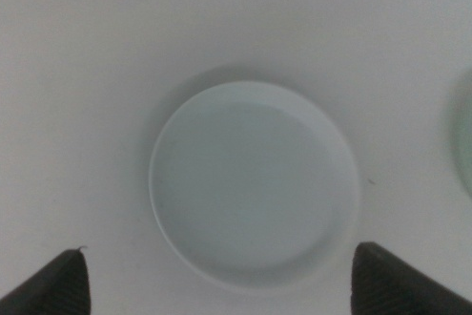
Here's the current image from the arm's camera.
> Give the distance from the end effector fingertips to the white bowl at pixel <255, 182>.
From the fingertips, the distance to the white bowl at pixel <255, 182> comes to 269 millimetres.
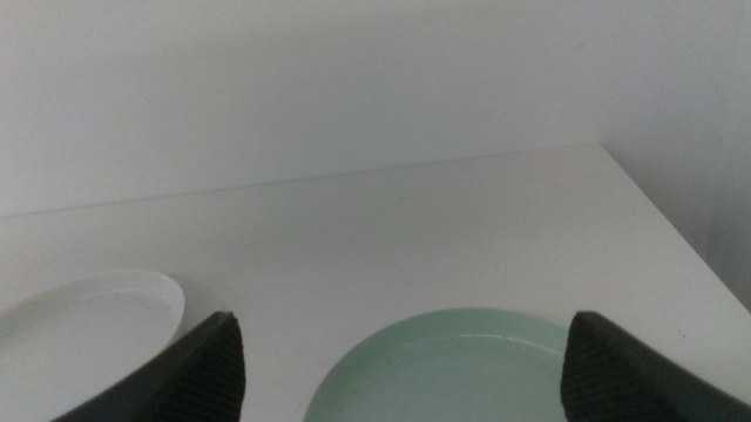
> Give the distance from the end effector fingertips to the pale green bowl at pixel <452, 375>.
From the fingertips, the distance to the pale green bowl at pixel <452, 375> comes to 229 millimetres.
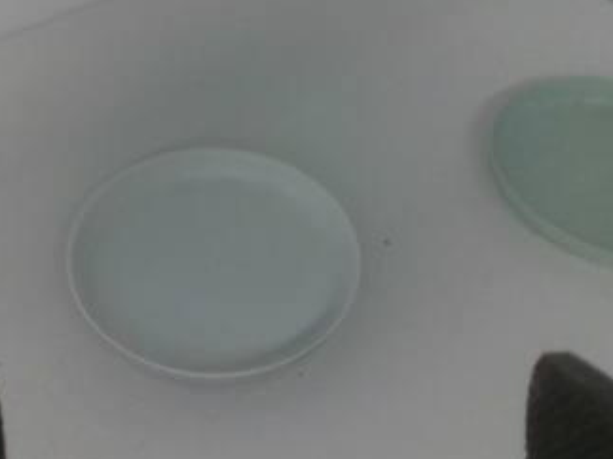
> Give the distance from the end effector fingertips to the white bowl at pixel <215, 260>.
From the fingertips, the distance to the white bowl at pixel <215, 260> comes to 449 millimetres.
